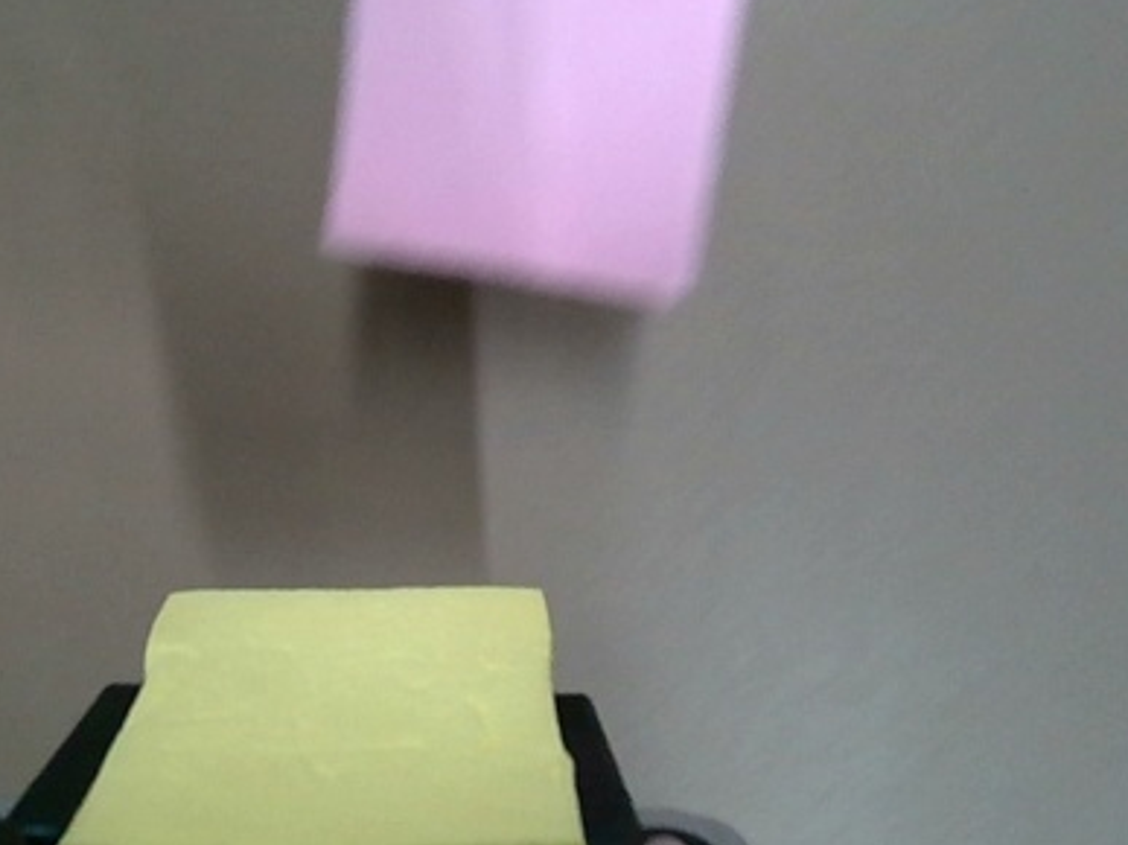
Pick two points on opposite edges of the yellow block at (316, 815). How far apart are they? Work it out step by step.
Actual size: about 5.6 cm
Endpoints: (77, 815), (578, 815)
Size in pixels = 578 - 77 = 501 px
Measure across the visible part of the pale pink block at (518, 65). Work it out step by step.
Actual size: about 6.0 cm
Endpoints: (348, 38), (727, 99)
Size in pixels = sqrt((727 - 348)^2 + (99 - 38)^2) = 384 px
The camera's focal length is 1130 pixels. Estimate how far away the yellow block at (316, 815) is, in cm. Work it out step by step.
Distance = focal length * actual size / size in pixels = 1130 * 5.6 / 501 = 12.6 cm
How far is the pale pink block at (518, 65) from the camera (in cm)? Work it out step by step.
Distance = focal length * actual size / size in pixels = 1130 * 6.0 / 384 = 17.7 cm
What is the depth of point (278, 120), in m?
0.24
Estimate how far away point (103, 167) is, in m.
0.25
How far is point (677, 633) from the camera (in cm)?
24.7
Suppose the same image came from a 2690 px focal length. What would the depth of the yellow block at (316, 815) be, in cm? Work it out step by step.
Distance = focal length * actual size / size in pixels = 2690 * 5.6 / 501 = 30.1 cm
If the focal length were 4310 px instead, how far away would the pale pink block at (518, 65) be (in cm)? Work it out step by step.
Distance = focal length * actual size / size in pixels = 4310 * 6.0 / 384 = 67.3 cm
